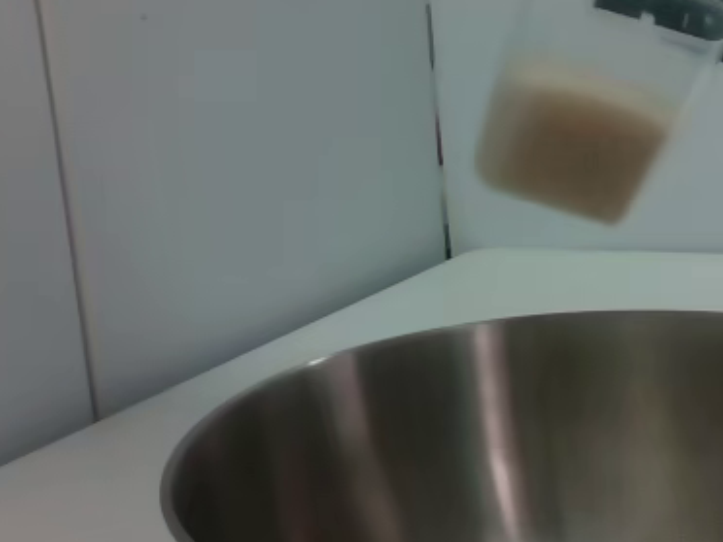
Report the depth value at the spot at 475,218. 37.5 inches
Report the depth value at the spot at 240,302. 29.1 inches
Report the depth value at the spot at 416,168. 36.0 inches
